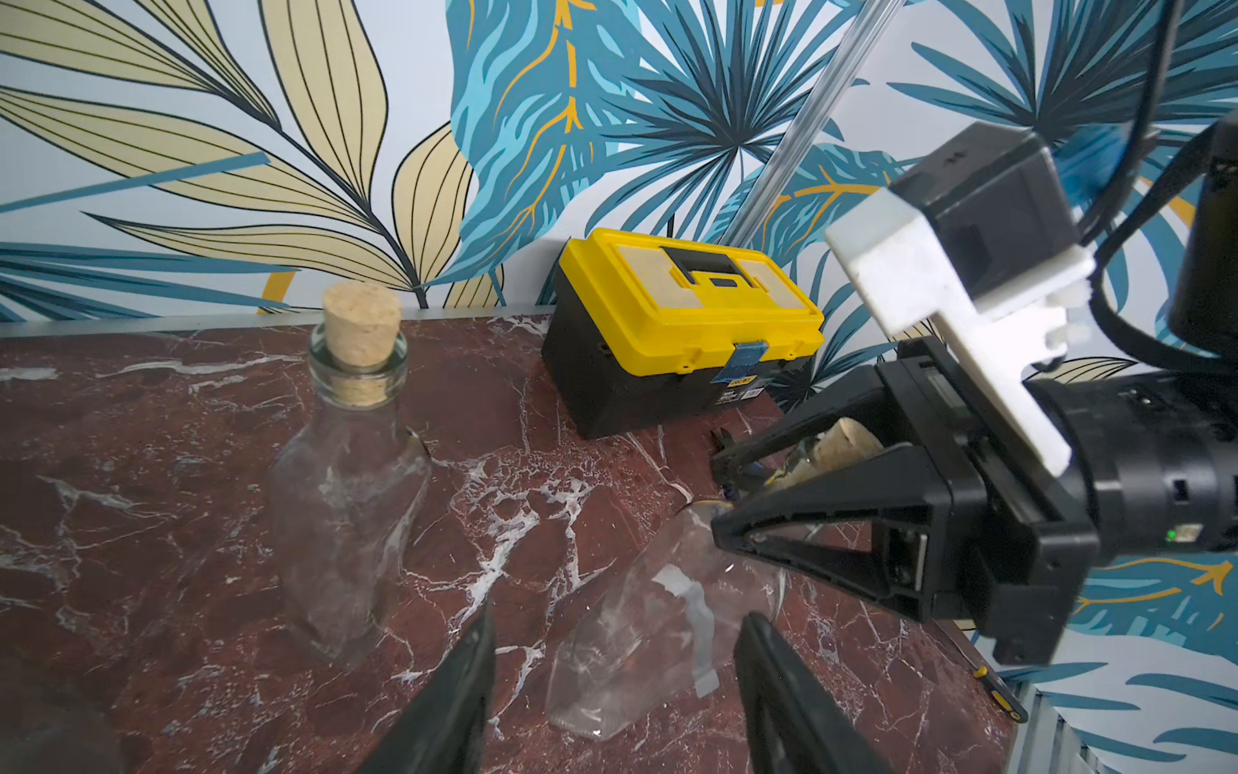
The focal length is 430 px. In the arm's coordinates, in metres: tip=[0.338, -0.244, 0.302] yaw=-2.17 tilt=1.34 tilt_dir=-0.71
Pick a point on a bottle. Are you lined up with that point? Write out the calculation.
Bottle: pixel (350, 471)
Where the gripper would land if lowered vertically: below the image
Gap right in the image ≈ -0.078 m
Gap up in the image ≈ 0.069 m
Image right, in the arm's axes = (cos(yaw), sin(yaw)) = (cos(-2.17), sin(-2.17)) = (-0.564, -0.826)
Image up, in the arm's axes = (-sin(yaw), cos(yaw)) = (0.826, -0.564)
Move = gap right × image right + gap up × image up = -0.078 × (-0.564, -0.826) + 0.069 × (0.826, -0.564) = (0.101, 0.026) m
New position = tip + move = (0.338, -0.244) + (0.101, 0.026) = (0.439, -0.218) m
Distance to move = √(0.101² + 0.026²) = 0.104 m
Lined up (within 0.02 m)? 0.104 ≥ 0.02, so no
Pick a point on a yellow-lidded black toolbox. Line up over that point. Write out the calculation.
Yellow-lidded black toolbox: pixel (681, 320)
Where the gripper would land if lowered vertically: below the image
Gap right in the image ≈ 0.115 m
Gap up in the image ≈ 0.317 m
Image right, in the arm's axes = (cos(yaw), sin(yaw)) = (cos(-2.17), sin(-2.17)) = (-0.564, -0.826)
Image up, in the arm's axes = (-sin(yaw), cos(yaw)) = (0.826, -0.564)
Move = gap right × image right + gap up × image up = 0.115 × (-0.564, -0.826) + 0.317 × (0.826, -0.564) = (0.197, -0.274) m
New position = tip + move = (0.338, -0.244) + (0.197, -0.274) = (0.535, -0.518) m
Distance to move = √(0.197² + (-0.274)²) = 0.337 m
Lined up before moving (within 0.02 m)? 0.337 ≥ 0.02, so no
